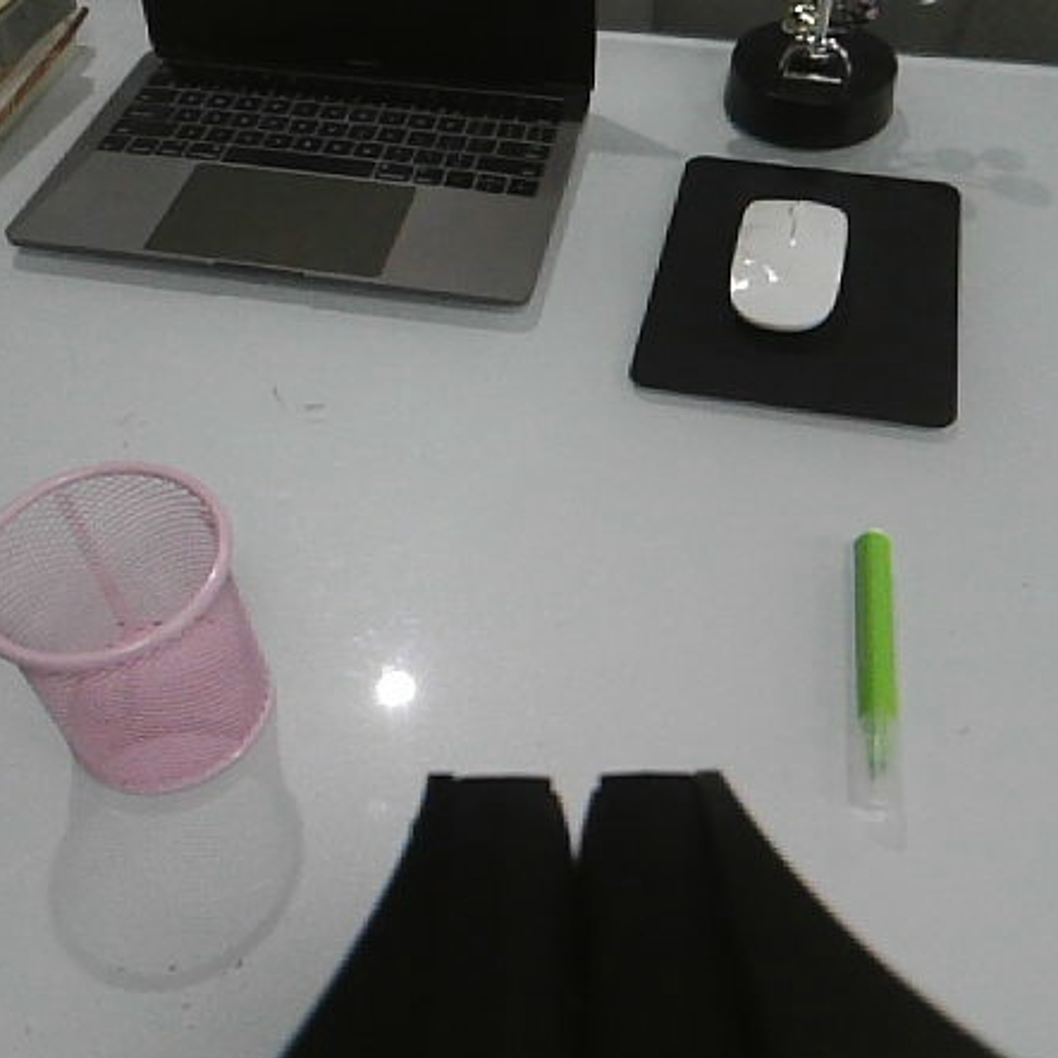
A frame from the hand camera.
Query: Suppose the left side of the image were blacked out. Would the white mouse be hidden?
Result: no
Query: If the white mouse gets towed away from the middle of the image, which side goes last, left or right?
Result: left
